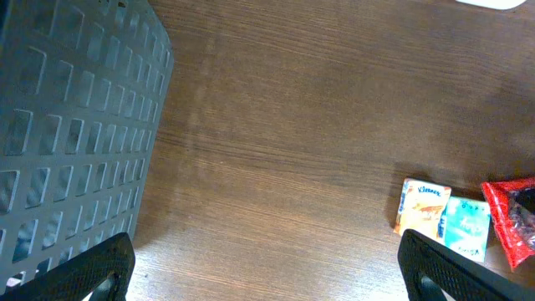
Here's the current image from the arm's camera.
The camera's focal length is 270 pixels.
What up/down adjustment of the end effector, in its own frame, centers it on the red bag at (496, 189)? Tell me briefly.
Shift 12.3 centimeters down.
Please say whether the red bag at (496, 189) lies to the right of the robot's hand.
yes
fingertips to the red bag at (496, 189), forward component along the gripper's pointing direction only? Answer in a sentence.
The fingertips would draw even with the red bag at (496, 189) after a forward move of 21.7 centimeters.
